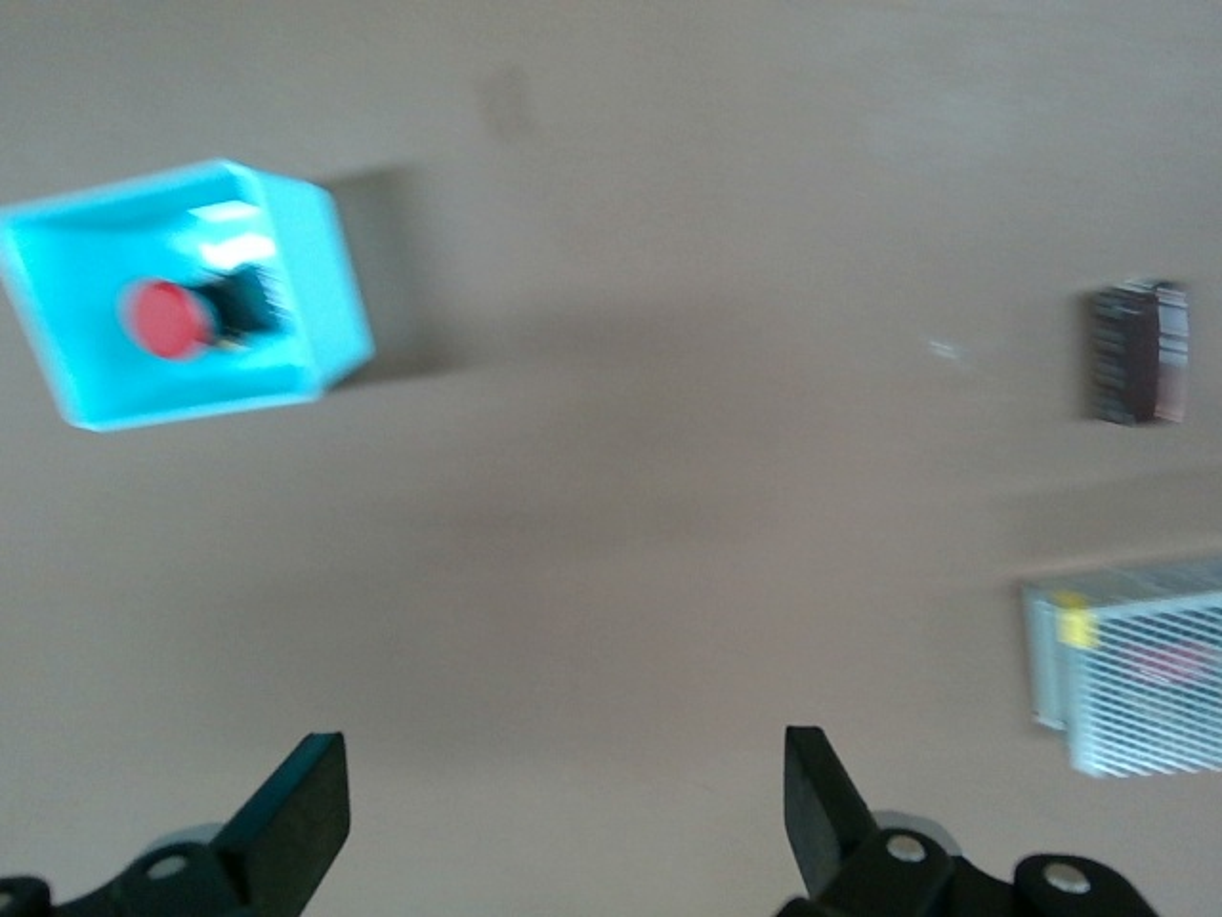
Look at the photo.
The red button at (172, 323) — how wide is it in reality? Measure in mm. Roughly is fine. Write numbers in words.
Forty millimetres
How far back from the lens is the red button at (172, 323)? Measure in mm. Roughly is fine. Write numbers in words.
Three hundred fifty-one millimetres
